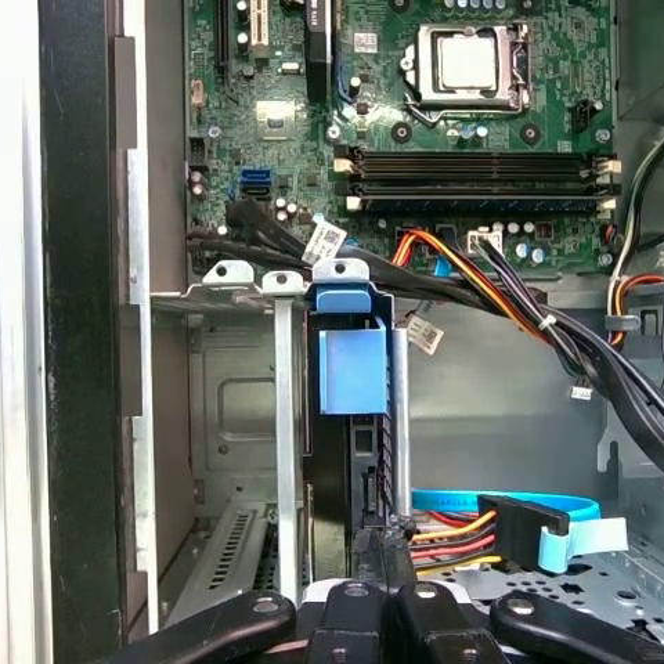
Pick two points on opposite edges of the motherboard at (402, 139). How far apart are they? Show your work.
Actual span ≈ 24.1 cm
Endpoints: (190, 139), (612, 139)
Span in pixels = 612 - 190 = 422 px
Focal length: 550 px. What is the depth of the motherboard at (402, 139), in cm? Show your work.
Distance from the camera = focal length * actual span / span in pixels = 550 * 24.1 / 422 = 31.4 cm
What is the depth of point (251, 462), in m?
0.32
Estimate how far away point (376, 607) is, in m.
0.11
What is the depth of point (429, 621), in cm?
9.9
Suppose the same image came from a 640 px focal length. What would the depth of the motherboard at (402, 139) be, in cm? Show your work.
Distance from the camera = focal length * actual span / span in pixels = 640 * 24.1 / 422 = 36.5 cm
